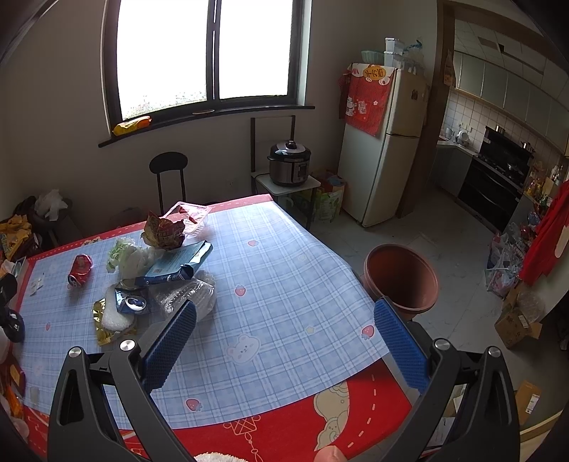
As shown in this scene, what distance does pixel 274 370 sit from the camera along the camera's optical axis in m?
0.343

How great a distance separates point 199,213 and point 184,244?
10.2 cm

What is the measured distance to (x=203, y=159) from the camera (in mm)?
1368

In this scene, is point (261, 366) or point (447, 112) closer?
point (261, 366)

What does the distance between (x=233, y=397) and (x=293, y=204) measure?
170.7cm

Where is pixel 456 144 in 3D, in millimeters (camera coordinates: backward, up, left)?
(-2182, 1312, -2475)

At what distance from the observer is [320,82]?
140.5cm

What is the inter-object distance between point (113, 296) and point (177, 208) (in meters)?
0.348

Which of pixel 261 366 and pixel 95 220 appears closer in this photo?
pixel 261 366

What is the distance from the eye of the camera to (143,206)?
1.292m

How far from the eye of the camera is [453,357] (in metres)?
0.053

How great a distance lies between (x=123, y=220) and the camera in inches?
46.93

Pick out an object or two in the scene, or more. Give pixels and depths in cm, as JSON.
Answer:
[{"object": "brown bin", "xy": [402, 275], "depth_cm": 67.1}, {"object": "table", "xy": [285, 269], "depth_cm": 52.6}]

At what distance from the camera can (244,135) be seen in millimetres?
1417

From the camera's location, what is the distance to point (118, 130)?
35.97 inches

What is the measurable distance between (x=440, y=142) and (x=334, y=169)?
1502 mm

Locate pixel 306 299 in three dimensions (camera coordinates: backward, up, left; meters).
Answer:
(-0.462, -0.136, -0.051)

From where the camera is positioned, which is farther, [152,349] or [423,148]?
[423,148]
